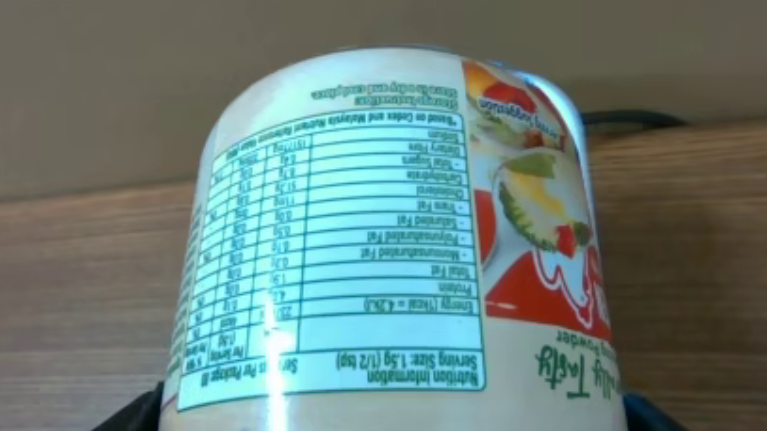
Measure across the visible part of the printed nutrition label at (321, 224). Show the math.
Physical size ≈ 3.5 cm
Edges: (314, 116), (332, 390)
Size in pixels = √((332 − 314)² + (390 − 116)²) = 275 px
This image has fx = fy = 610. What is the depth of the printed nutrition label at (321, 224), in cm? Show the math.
Distance from the camera = focal length × physical size / size in pixels = 610 × 3.5 / 275 = 7.8 cm
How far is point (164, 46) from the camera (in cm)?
26.3
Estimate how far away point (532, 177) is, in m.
0.08
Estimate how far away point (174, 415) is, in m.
0.08
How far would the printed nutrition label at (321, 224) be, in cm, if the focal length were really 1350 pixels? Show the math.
Distance from the camera = focal length × physical size / size in pixels = 1350 × 3.5 / 275 = 17.2 cm
